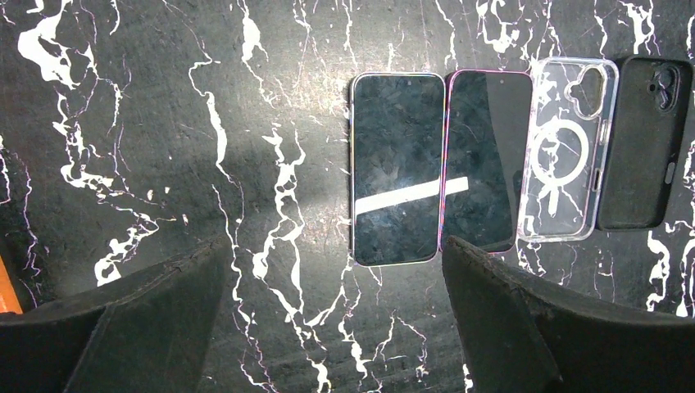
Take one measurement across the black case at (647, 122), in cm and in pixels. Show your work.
True span ≈ 15.1 cm
Edge pixels: (632, 229), (657, 58)
Span in pixels = √((657 - 632)² + (229 - 58)²) = 173 px
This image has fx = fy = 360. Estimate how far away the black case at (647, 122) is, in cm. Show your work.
Distance from the camera = focal length · true span / span in pixels = 360 · 15.1 / 173 = 31.4 cm
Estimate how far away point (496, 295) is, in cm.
9.9
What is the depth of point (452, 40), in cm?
26.6
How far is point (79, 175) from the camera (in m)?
0.234
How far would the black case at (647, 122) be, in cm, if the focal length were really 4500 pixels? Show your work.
Distance from the camera = focal length · true span / span in pixels = 4500 · 15.1 / 173 = 392.8 cm
